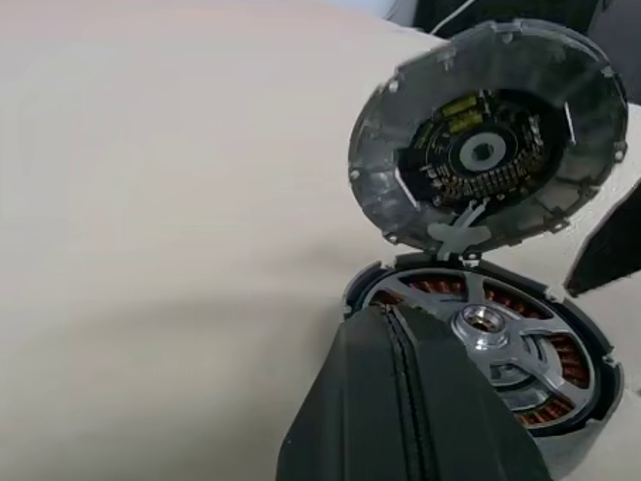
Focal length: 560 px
Operator: Could you estimate how far the spot at (166,374) is from the camera?
Robot: 18 centimeters
Operator: depth of the spot at (498,122)
Robot: 16 centimeters
Operator: What's the depth of the spot at (484,299) in this frame?
Robot: 18 centimeters
